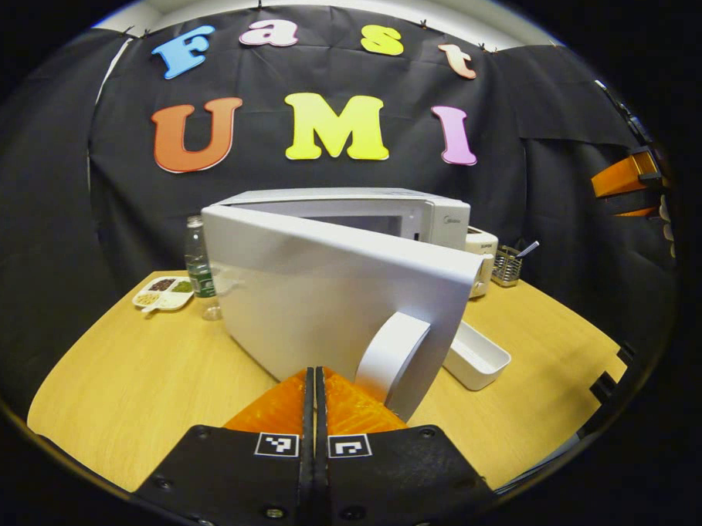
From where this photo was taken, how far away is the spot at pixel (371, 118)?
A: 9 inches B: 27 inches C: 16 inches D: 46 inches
B

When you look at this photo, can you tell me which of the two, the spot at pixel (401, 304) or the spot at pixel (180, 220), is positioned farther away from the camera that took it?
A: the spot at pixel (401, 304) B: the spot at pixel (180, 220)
B

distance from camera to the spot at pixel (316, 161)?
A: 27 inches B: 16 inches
A

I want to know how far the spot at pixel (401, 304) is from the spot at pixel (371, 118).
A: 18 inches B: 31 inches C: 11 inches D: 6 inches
B

